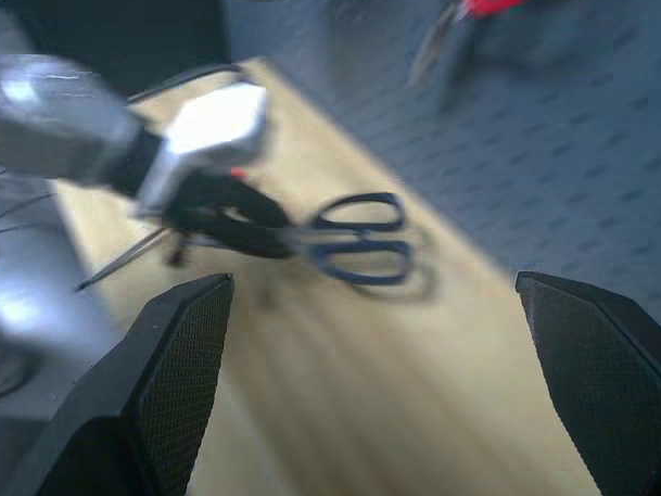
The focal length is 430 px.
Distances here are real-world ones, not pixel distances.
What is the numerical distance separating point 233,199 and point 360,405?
16.4 cm

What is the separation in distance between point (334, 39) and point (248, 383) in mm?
322

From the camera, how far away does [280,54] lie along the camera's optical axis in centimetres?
51.9

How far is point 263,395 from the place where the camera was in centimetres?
29.3

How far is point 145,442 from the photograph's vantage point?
6.1 cm

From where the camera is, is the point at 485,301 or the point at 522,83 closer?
the point at 522,83

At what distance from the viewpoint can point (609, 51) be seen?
217 millimetres

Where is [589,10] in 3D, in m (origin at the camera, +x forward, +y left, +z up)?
(0.214, -0.132, 0.122)

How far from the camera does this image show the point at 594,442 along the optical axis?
7.6 cm

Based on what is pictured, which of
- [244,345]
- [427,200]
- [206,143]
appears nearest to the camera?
[206,143]

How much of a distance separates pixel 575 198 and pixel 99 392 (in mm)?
286

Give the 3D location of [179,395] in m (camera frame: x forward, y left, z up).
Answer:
(0.072, 0.025, -0.025)

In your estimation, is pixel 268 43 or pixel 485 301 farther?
pixel 268 43

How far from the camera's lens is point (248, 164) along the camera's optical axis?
0.243 meters

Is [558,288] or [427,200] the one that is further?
[427,200]

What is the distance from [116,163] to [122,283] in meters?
0.138

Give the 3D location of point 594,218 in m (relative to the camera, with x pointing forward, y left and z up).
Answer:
(0.266, -0.166, 0.018)

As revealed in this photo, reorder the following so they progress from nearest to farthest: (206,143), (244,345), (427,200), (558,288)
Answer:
1. (558,288)
2. (206,143)
3. (244,345)
4. (427,200)

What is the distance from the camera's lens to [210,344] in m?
0.088

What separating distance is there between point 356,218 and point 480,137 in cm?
12.9

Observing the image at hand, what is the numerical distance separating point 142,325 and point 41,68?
0.220 meters

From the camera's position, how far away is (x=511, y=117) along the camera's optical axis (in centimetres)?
28.0

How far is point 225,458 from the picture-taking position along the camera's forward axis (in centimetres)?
26.8
